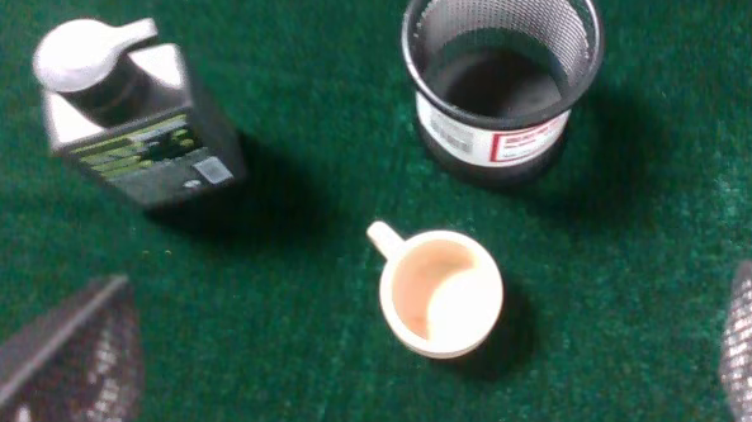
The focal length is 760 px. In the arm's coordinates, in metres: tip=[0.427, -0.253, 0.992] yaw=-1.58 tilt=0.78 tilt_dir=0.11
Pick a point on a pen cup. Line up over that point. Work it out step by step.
Pen cup: at (502, 69)
Where the gripper would land: (478, 400)
Offset right in the picture: about 0.021 m
Offset up in the picture: about 0.176 m
Picture right, in the arm's axes = (cos(yaw), sin(yaw)) = (cos(-1.58), sin(-1.58)) = (-0.009, -1.000)
Picture up, in the arm's axes = (-sin(yaw), cos(yaw)) = (1.000, -0.009)
Move = offset right * picture right + offset up * picture up = 0.021 * (-0.009, -1.000) + 0.176 * (1.000, -0.009) = (0.176, -0.023) m
Target = tip + move = (0.427, -0.253) + (0.176, -0.023) = (0.603, -0.276) m
Length of the move = sqrt(0.176^2 + (-0.023)^2) = 0.177 m
Lined up before the move (within 0.02 m)? 0.177 >= 0.02, so no
